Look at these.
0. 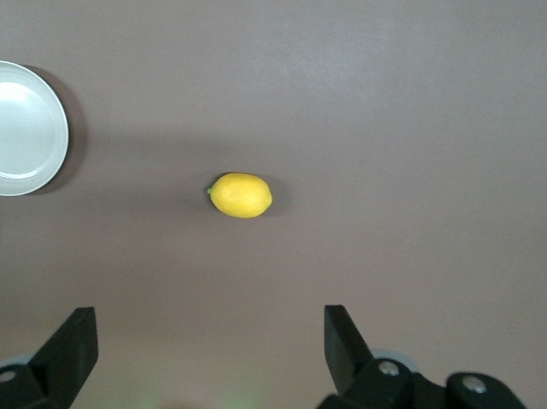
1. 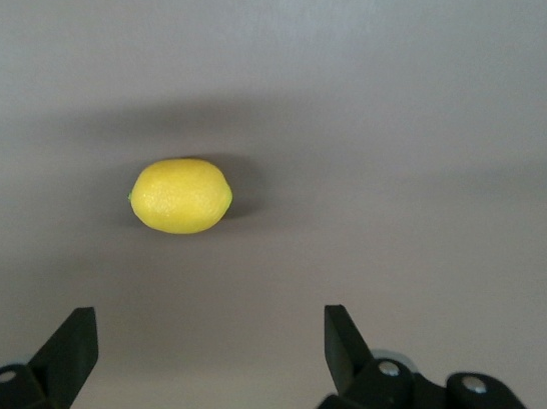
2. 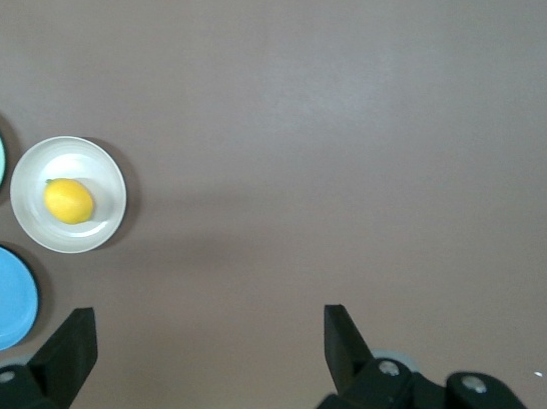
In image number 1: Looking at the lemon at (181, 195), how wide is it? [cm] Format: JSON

{"estimate_cm": 8.9}

